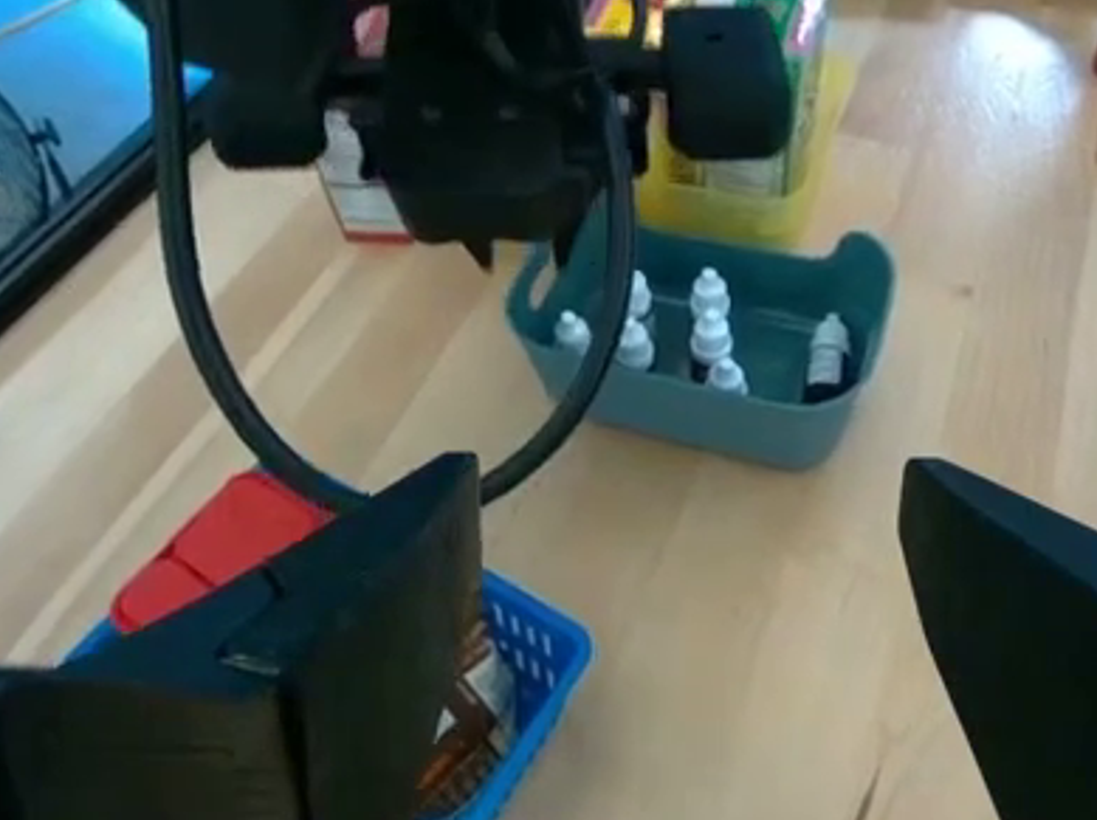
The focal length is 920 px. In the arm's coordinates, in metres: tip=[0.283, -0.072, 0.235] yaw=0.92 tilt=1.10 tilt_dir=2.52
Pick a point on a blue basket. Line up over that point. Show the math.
Blue basket: at (542, 641)
Where the gripper would land: below the picture
Offset right in the picture ≈ -0.041 m
Offset up in the picture ≈ 0.073 m
Picture right, in the arm's axes = (cos(yaw), sin(yaw)) = (cos(0.92), sin(0.92)) = (0.606, 0.796)
Picture up, in the arm's axes = (-sin(yaw), cos(yaw)) = (-0.796, 0.606)
Move = offset right × picture right + offset up × picture up = -0.041 × (0.606, 0.796) + 0.073 × (-0.796, 0.606) = (-0.083, 0.012) m
New position = tip + move = (0.283, -0.072) + (-0.083, 0.012) = (0.200, -0.060) m
Length of the move = √((-0.083)² + 0.012²) = 0.084 m
Lined up already (within 0.02 m)? 0.084 ≥ 0.02, so no
